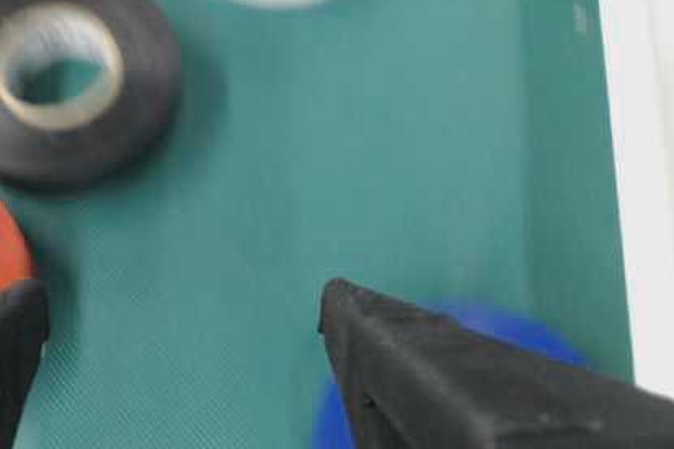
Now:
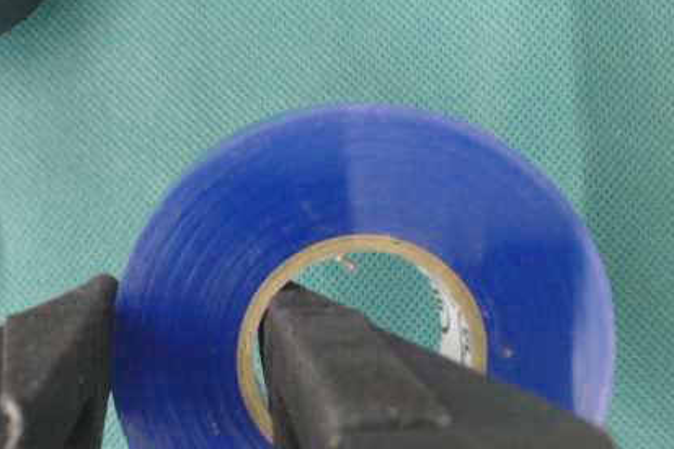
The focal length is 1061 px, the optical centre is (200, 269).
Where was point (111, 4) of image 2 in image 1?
[188, 175]
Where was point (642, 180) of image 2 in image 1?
[572, 340]
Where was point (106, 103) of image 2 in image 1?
[176, 244]
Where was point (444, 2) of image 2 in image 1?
[431, 200]
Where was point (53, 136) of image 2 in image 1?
[132, 262]
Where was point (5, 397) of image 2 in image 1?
on the gripper
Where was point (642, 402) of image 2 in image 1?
out of view
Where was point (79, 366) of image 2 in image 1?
on the gripper
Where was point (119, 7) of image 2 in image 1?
[194, 178]
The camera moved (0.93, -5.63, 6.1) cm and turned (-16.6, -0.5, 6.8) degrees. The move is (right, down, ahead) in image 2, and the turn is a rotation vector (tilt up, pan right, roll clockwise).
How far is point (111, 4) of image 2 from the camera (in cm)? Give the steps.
Same point in image 1: (188, 175)
Lens distortion: small
Without the rotation = (188, 175) rotated by (16.6, 0.5, -6.8) degrees = (166, -150)
Shift in y = -150 - 4 = -154 px
Pixels from centre = -150 - 269 = -419 px
Depth = (focal length * move down - pixels from centre * move ahead) / shift = (1061 * (-5.63) - (-419) * 6.1) / (-154) = (-5973.43 - (-2555.9)) / (-154) = -3417.53 / (-154) = 22.2 cm
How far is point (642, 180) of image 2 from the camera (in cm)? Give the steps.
Same point in image 1: (572, 340)
Lens distortion: small
Without the rotation = (572, 340) rotated by (16.6, 0.5, -6.8) degrees = (581, -18)
Shift in y = -18 - 180 = -198 px
Pixels from centre = -18 - 269 = -287 px
Depth = (focal length * move down - pixels from centre * move ahead) / shift = (1061 * (-5.63) - (-287) * 6.1) / (-198) = (-5973.43 - (-1750.7)) / (-198) = -4222.73 / (-198) = 21.3 cm
